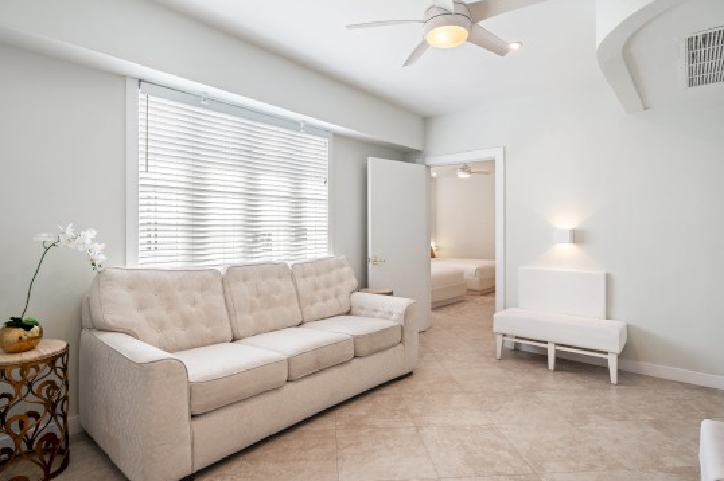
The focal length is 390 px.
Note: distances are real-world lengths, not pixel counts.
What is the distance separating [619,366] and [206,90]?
4.33 m

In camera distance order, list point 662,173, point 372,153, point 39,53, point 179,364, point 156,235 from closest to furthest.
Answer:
point 179,364, point 39,53, point 156,235, point 662,173, point 372,153

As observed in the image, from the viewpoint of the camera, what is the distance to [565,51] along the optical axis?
10.5 feet

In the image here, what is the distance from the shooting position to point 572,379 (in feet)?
11.1

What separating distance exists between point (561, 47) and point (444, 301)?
14.7 ft

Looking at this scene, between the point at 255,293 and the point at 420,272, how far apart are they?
99.1 inches

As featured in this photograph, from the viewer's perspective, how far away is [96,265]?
2352mm

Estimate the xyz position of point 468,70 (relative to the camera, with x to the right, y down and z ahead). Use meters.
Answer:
(0.97, -1.54, 3.60)

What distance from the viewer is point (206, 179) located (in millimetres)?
3171

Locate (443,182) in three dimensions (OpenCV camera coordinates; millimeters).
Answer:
(2039, -1453, 9827)

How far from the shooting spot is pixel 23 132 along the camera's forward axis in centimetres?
229

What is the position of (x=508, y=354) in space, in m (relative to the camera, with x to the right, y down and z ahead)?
(1.55, 1.21, 4.11)

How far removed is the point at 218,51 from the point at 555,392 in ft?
12.1

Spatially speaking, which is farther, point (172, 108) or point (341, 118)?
point (341, 118)

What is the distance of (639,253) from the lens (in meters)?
3.57

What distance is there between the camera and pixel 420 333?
193 inches

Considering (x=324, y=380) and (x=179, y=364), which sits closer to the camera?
(x=179, y=364)

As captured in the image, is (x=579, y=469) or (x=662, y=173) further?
(x=662, y=173)

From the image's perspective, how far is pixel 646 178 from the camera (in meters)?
3.54

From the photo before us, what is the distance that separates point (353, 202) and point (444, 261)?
15.0 feet

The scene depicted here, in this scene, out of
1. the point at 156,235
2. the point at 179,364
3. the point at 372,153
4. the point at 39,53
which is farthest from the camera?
the point at 372,153

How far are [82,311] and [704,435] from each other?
125 inches

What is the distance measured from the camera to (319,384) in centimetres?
263
